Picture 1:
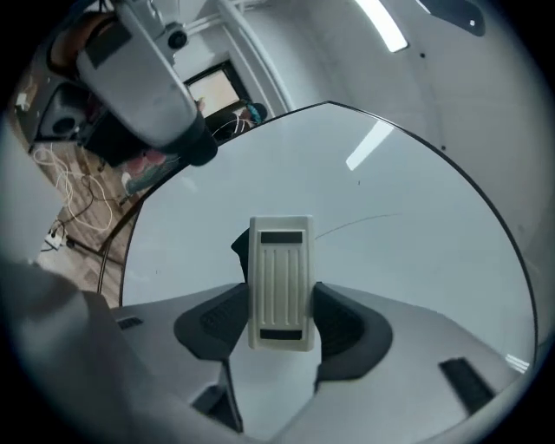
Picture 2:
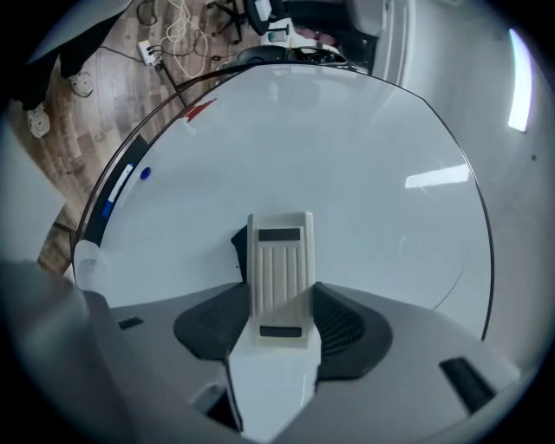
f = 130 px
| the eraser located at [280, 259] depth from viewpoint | 109 millimeters |
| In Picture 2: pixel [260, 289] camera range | 103 millimeters |
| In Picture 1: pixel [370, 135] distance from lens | 237 millimeters |
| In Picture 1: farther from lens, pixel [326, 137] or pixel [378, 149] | pixel [326, 137] |
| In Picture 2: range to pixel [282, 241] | 114 millimeters |
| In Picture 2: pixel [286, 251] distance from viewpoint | 111 millimeters |
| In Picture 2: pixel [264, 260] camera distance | 110 millimeters |
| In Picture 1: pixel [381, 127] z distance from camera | 248 millimeters |
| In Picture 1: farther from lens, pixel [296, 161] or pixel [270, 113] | pixel [270, 113] |
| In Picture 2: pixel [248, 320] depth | 98 millimeters |
